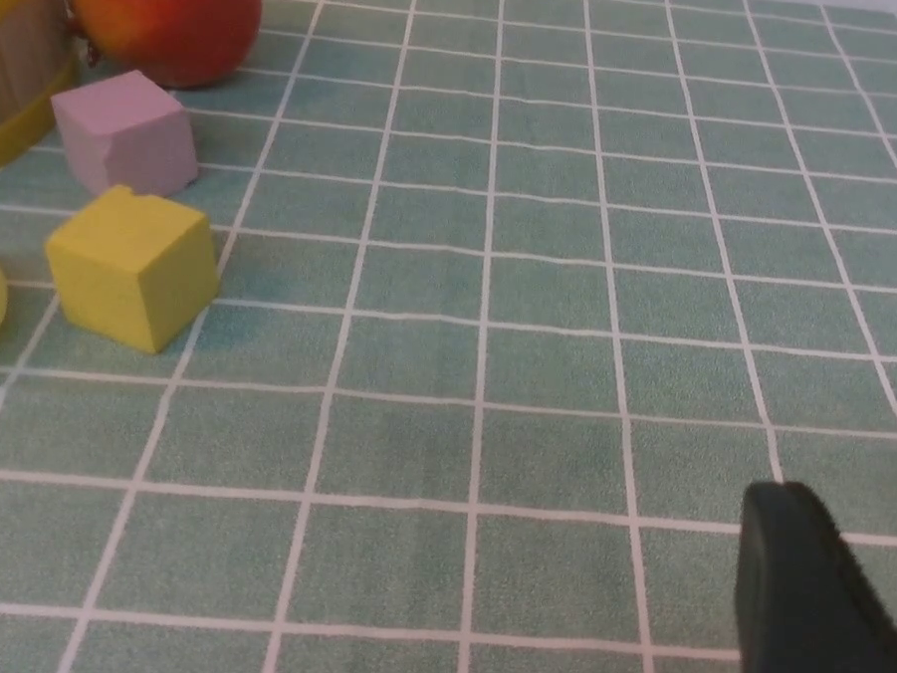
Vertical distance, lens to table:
222 millimetres.
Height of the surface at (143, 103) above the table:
34 millimetres.
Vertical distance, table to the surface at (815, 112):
0 millimetres.
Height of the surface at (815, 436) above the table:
0 millimetres.
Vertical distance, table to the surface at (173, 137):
24 millimetres.
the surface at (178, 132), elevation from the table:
25 millimetres.
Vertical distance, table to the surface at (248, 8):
41 millimetres.
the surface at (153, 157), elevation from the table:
19 millimetres.
